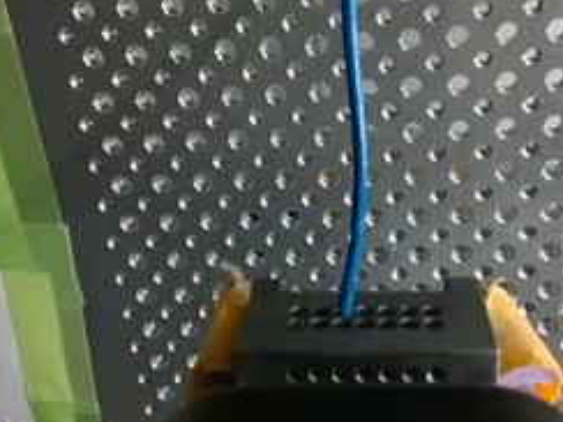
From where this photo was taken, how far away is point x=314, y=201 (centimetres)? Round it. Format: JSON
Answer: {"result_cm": 33}
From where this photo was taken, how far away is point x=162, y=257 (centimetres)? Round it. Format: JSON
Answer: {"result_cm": 35}
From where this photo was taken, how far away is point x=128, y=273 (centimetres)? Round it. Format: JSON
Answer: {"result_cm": 36}
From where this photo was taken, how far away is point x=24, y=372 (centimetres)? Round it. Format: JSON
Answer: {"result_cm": 40}
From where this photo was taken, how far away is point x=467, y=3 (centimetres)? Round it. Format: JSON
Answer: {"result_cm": 28}
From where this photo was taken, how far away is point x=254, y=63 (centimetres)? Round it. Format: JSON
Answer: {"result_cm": 31}
